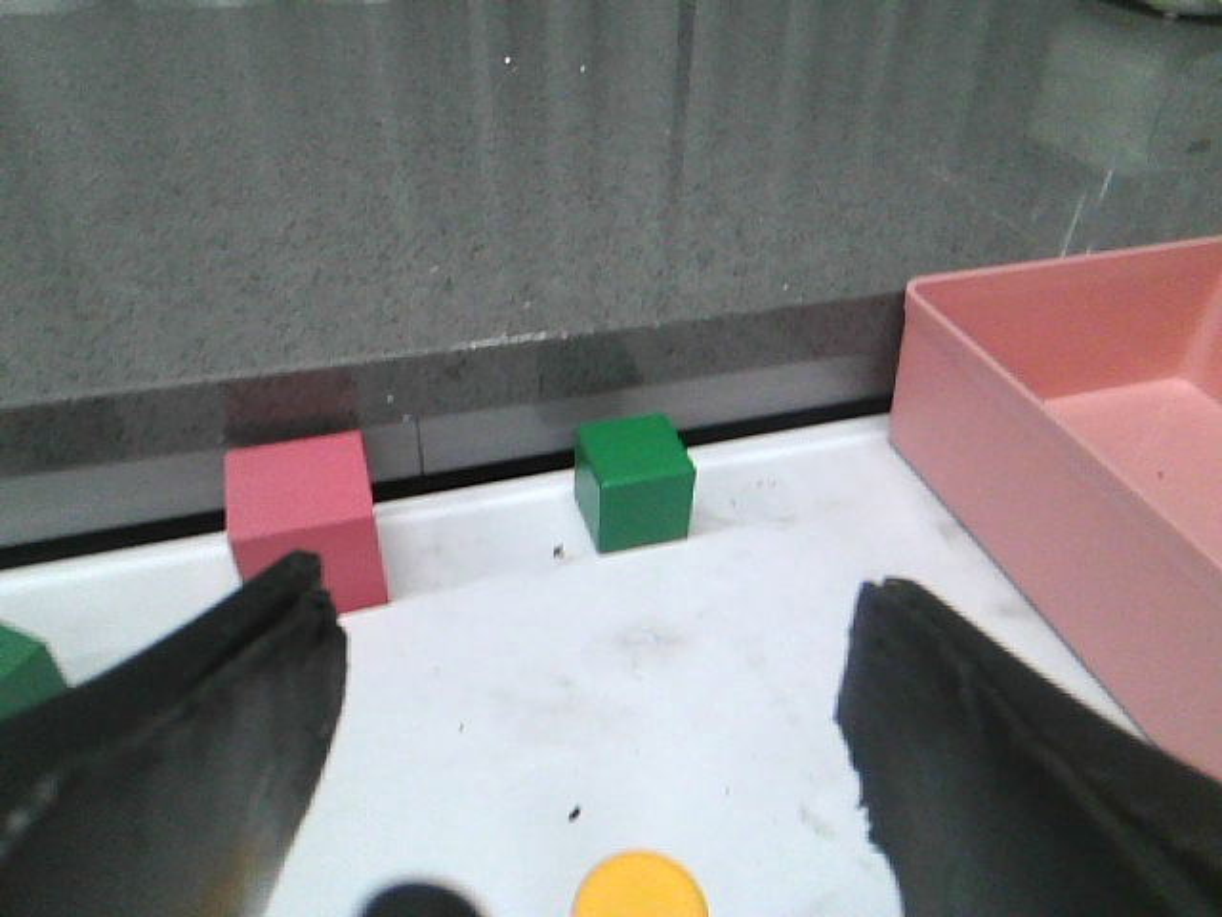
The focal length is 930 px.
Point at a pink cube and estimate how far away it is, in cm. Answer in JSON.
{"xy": [298, 495], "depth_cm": 40.7}
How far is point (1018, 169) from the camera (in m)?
0.645
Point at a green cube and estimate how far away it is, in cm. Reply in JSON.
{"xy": [634, 486], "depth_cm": 44.2}
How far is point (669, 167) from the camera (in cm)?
62.0
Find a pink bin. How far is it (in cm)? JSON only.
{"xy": [1072, 469], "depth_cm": 39.6}
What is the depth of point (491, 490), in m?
0.501
